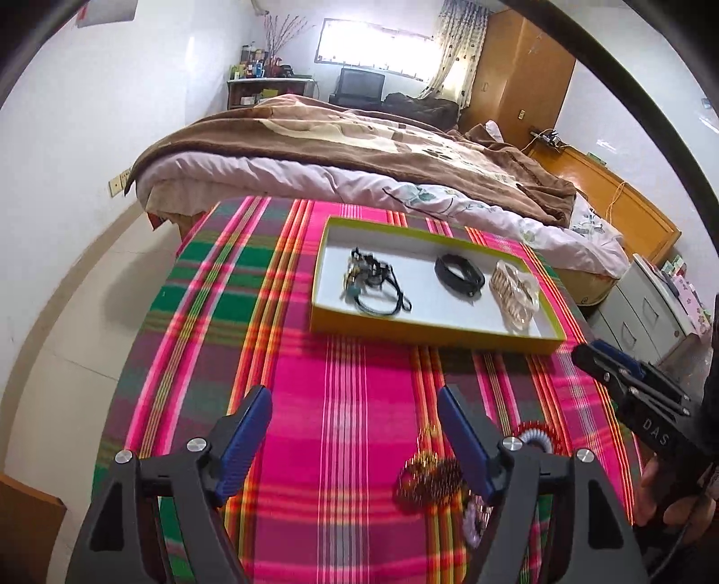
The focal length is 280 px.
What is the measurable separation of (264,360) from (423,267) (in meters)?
0.216

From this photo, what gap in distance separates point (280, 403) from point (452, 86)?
3024mm

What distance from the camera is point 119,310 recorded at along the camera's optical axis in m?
0.749

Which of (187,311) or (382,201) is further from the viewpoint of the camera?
(382,201)

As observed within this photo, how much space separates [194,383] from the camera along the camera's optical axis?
0.596 ft

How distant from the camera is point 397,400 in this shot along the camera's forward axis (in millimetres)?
208

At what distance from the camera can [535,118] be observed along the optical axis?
1428 mm

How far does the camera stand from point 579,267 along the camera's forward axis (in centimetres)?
76.6

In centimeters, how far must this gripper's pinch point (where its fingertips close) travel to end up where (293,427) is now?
7.9

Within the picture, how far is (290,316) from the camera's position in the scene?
24.4cm

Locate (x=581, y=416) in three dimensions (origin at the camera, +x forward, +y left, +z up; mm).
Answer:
(220, -256, -116)

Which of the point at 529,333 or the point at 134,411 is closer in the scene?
the point at 134,411

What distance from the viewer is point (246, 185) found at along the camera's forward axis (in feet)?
1.944

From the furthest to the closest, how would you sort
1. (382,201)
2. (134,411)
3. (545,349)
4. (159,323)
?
(382,201) → (545,349) → (159,323) → (134,411)

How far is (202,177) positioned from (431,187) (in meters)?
0.606

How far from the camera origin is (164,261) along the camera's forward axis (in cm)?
94.8

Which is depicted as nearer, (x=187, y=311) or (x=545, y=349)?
(x=187, y=311)

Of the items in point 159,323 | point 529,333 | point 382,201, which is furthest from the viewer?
point 382,201

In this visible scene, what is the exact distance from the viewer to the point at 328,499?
5.86 inches

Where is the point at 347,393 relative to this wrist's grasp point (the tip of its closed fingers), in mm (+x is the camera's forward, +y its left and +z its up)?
(74, 6, -26)

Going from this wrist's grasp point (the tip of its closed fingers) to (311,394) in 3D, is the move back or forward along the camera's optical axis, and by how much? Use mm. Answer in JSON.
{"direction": "forward", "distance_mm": 68}

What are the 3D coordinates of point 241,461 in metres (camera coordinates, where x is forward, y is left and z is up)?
(0.077, 0.038, -0.049)

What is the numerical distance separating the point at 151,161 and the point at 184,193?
159 millimetres

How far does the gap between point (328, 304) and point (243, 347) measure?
0.089 m

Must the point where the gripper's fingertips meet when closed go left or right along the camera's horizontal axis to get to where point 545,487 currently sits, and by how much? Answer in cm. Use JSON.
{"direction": "right", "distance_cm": 5.8}

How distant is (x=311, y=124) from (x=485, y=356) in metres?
0.976

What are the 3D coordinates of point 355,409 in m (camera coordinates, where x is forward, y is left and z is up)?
(0.198, 0.001, -0.070)
